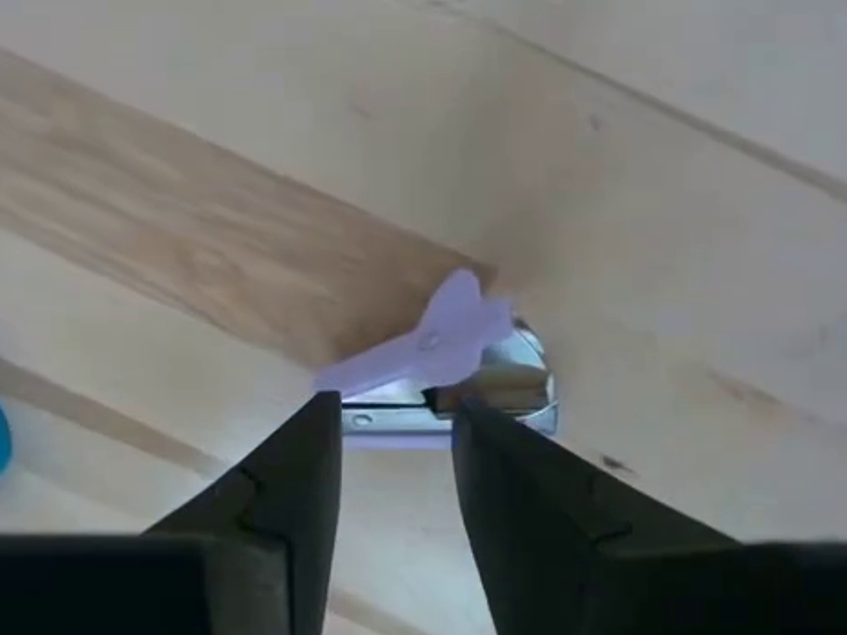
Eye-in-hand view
Query: Forward distance along the gripper's pointing direction, fingertips to the remover at (x=437, y=366) (mm)?
Result: ~18 millimeters
Query: how far left-right is the remover at (x=437, y=366) relative to the hand
(in mm)
Result: right 10 millimeters
